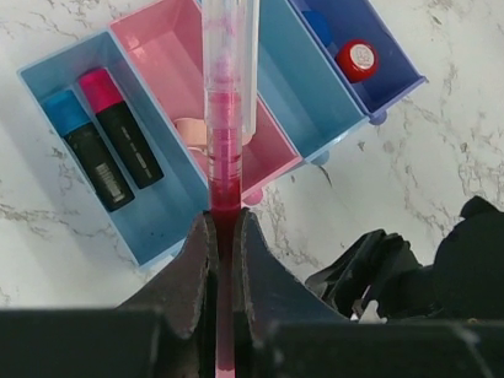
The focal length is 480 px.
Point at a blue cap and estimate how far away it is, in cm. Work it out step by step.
Pixel: (66, 113)
Edge pixels: (54, 94), (76, 128)
Size in the image = √((76 − 54)² + (128 − 94)²) = 40 px
Actual size ≈ 3.3 cm
Depth = focal length × actual size ÷ size in the image = 480 × 3.3 ÷ 40 = 39.6 cm
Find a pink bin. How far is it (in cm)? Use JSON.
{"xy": [159, 36], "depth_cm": 44.1}
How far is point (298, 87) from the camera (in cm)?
46.3
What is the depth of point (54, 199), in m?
0.39
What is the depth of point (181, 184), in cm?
41.8
